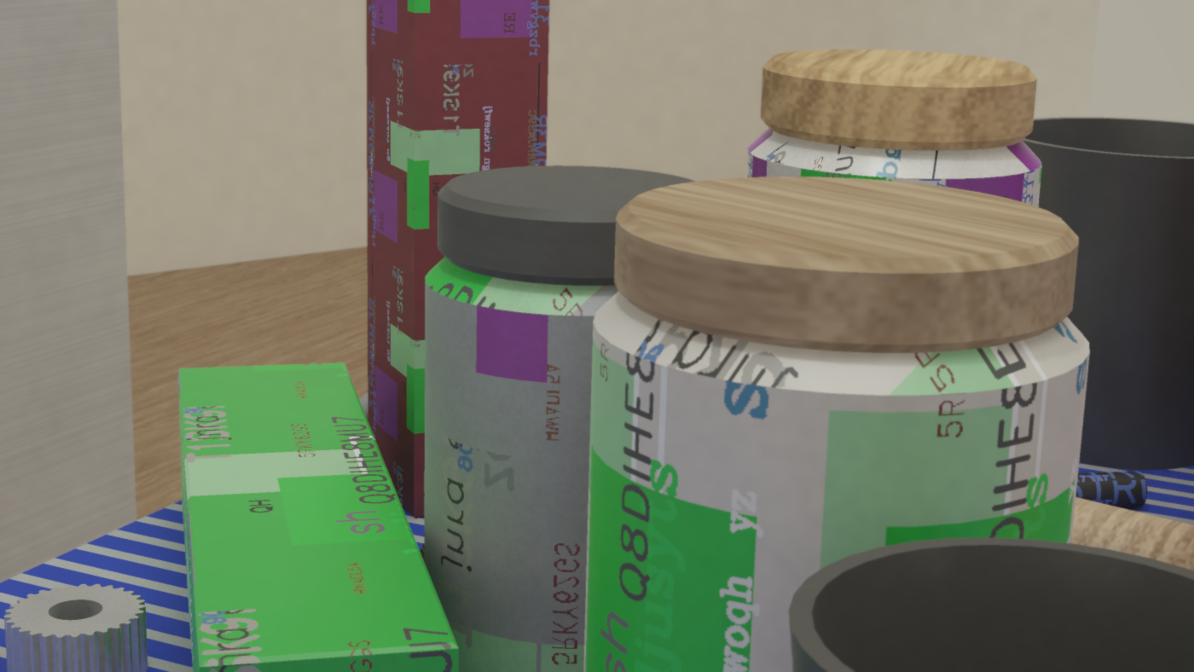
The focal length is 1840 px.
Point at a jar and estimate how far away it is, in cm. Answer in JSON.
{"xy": [815, 401], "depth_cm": 27.7}
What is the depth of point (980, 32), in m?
5.337
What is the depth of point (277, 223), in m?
3.995
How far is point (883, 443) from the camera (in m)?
0.278
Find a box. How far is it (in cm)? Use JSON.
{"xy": [298, 530], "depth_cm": 38.8}
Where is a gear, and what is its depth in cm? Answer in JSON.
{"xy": [77, 631], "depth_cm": 39.6}
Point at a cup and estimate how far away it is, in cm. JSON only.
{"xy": [1128, 279], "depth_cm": 55.1}
